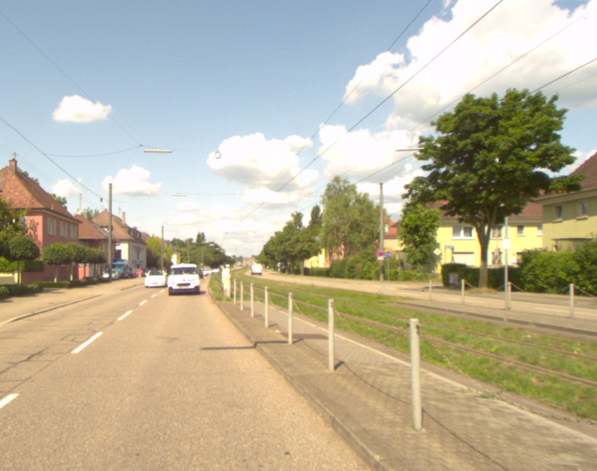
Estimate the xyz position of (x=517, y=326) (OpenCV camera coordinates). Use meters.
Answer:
(5.52, 2.53, 14.91)

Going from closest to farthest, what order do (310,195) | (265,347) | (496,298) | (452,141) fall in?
(265,347)
(496,298)
(452,141)
(310,195)

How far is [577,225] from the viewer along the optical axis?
3882 cm

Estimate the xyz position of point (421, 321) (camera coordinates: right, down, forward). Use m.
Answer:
(3.52, 2.76, 16.63)

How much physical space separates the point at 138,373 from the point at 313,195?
48.5 meters

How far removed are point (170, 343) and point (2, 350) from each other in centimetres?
365

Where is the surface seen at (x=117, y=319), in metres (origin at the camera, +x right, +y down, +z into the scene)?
(-5.96, 2.74, 14.77)

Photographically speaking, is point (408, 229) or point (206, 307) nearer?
point (206, 307)

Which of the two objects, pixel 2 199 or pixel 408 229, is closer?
pixel 2 199

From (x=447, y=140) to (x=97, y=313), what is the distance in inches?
938

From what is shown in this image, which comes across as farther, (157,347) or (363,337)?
(363,337)

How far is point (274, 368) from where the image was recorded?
7.51 m

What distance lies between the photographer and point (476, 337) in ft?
43.6

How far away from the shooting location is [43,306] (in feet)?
61.5

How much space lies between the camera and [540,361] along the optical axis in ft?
33.6

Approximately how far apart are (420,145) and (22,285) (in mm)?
26900

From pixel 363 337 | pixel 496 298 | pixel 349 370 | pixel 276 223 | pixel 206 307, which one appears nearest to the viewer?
pixel 349 370

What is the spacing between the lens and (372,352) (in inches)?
408

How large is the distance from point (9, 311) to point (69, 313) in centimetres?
225

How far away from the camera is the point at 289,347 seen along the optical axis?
866cm

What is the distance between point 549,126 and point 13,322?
27.7 metres

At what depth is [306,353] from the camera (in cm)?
894

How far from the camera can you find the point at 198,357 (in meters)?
8.75
